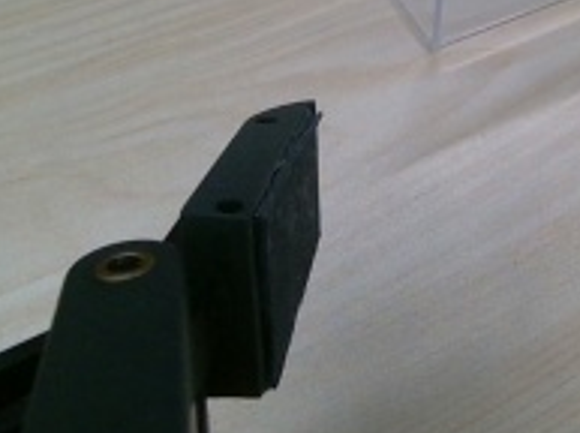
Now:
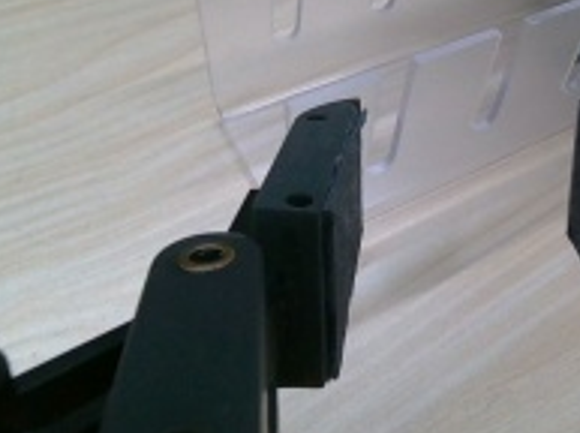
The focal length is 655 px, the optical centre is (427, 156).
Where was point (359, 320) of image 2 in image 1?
[504, 118]
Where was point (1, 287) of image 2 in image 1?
[133, 72]
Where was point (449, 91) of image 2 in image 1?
out of view
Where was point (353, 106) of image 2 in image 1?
on the gripper
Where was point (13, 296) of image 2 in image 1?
[146, 81]
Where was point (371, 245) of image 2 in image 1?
[512, 47]
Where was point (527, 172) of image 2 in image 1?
out of view
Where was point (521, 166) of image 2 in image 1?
out of view
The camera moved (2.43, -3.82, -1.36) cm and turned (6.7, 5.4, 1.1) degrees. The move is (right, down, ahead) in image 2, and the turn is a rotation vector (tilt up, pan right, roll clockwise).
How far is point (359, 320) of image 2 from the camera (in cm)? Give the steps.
In image 1: (504, 118)
Lens distortion: small
Without the rotation = (504, 118) rotated by (-6.7, -5.4, -1.1) degrees = (442, 194)
Parallax in y = 194 − 320 = -126 px
Pixels from centre = 194 − 156 = 38 px
Depth = (focal length × move down − pixels from centre × move ahead) ÷ parallax = (655 × (-3.82) − 38 × (-1.36)) ÷ (-126) = (-2502.1 − (-51.68)) ÷ (-126) = -2450.42 ÷ (-126) = 19.4 cm
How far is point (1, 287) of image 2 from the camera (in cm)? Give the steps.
In image 1: (133, 72)
Lens distortion: small
Without the rotation = (133, 72) rotated by (-6.7, -5.4, -1.1) degrees = (57, 153)
Parallax in y = 153 − 287 = -134 px
Pixels from centre = 153 − 156 = -3 px
Depth = (focal length × move down − pixels from centre × move ahead) ÷ parallax = (655 × (-3.82) − (-3) × (-1.36)) ÷ (-134) = (-2502.1 − 4.08) ÷ (-134) = -2506.18 ÷ (-134) = 18.7 cm
